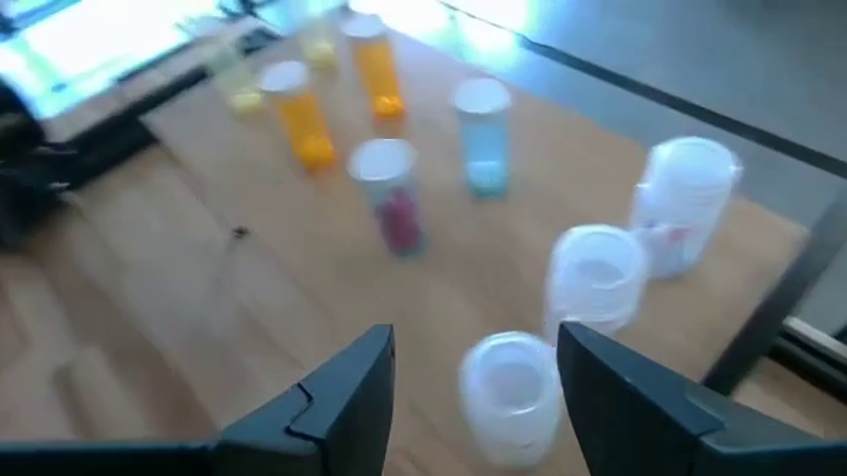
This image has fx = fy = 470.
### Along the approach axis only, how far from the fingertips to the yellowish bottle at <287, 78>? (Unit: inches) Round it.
7

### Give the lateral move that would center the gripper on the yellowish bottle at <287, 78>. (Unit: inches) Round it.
4 left

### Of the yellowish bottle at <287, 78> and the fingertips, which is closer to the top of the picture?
the yellowish bottle at <287, 78>

